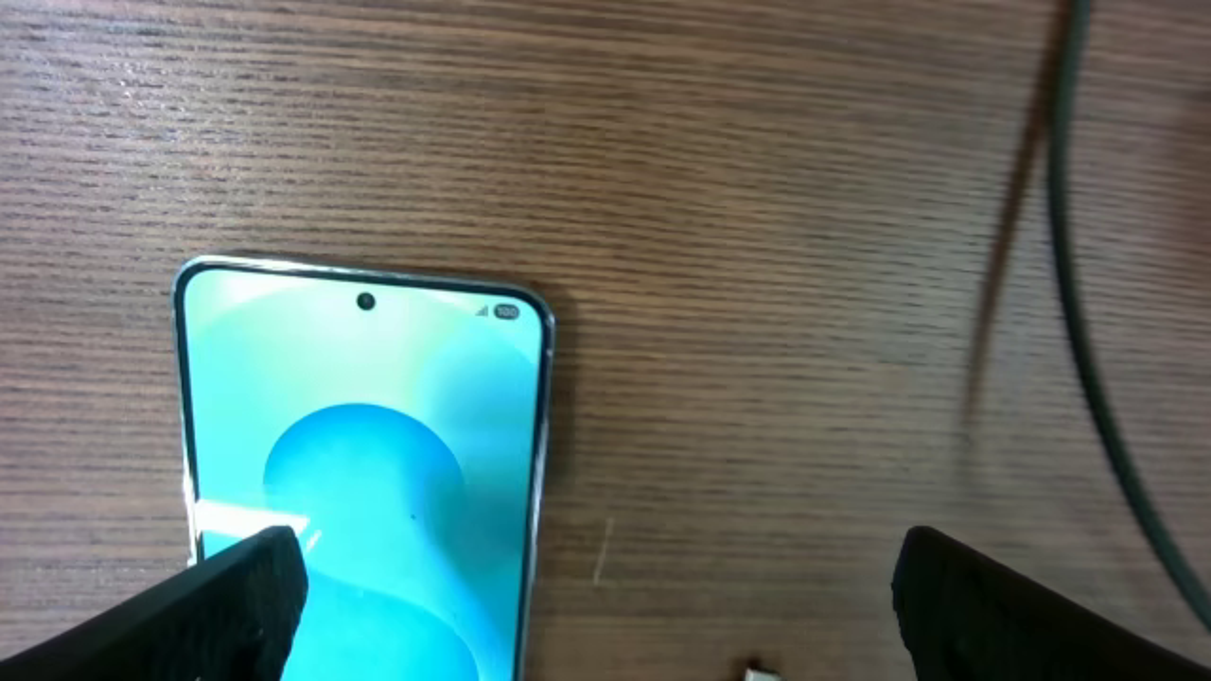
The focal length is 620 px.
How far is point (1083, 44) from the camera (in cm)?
12.3
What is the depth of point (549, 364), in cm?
12.2
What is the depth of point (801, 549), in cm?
15.0
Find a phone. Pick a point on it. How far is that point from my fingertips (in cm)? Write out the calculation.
Where the fingertips would meet: at (600, 559), depth ≈ 9.5 cm
Phone: at (368, 375), depth ≈ 11.8 cm
Forward = object depth − fingertip depth = 11.8 − 9.5 = 2.3 cm
Right of the fingertips ≈ -4.5 cm
Down from the fingertips ≈ -2.7 cm
Total distance = √(forward² + right² + down²) = √(2.3² + (-4.5)² + (-2.7)²) = 5.7 cm
